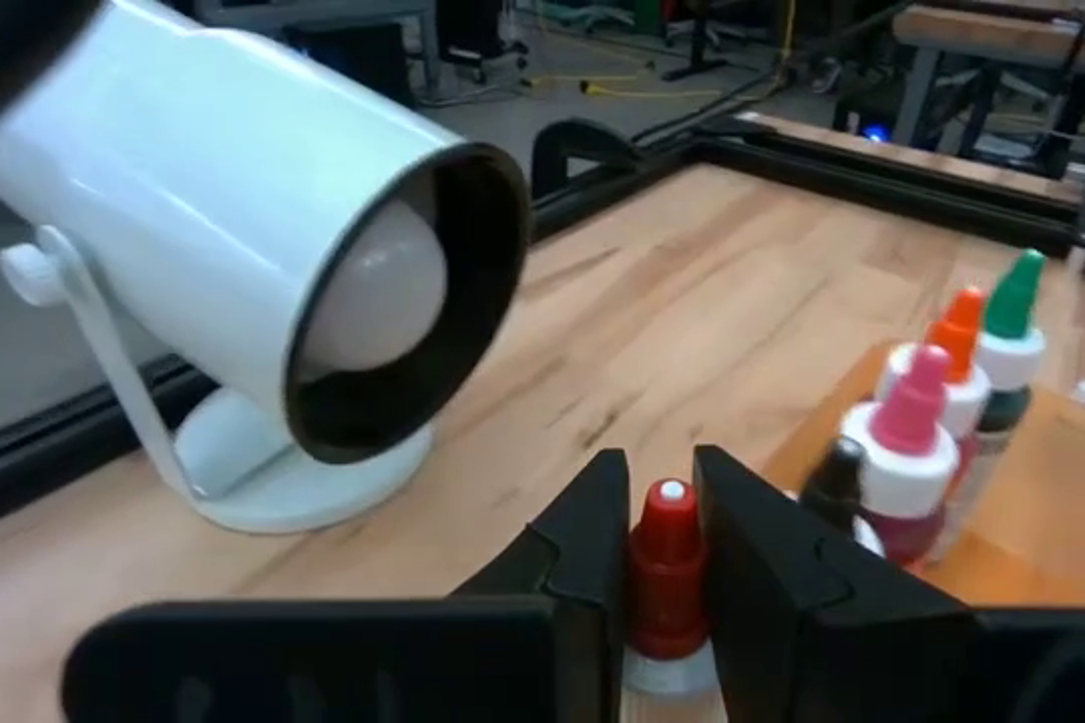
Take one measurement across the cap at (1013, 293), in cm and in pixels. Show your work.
Physical size ≈ 2.5 cm
Edge pixels: (1005, 338), (1021, 253)
Size in the image = √((1021 - 1005)² + (338 - 253)²) = 86 px
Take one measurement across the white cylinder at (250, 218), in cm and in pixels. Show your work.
Physical size ≈ 9.5 cm
Edge pixels: (160, 338), (354, 82)
Size in the image = √((354 - 160)² + (338 - 82)²) = 321 px
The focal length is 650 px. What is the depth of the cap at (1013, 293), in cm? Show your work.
Depth = focal length · physical size / size in the image = 650 · 2.5 / 86 = 18.9 cm
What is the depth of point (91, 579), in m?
0.227
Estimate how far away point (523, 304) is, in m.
0.389
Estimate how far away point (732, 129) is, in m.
0.622
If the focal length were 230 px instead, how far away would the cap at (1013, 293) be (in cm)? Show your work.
Depth = focal length · physical size / size in the image = 230 · 2.5 / 86 = 6.7 cm
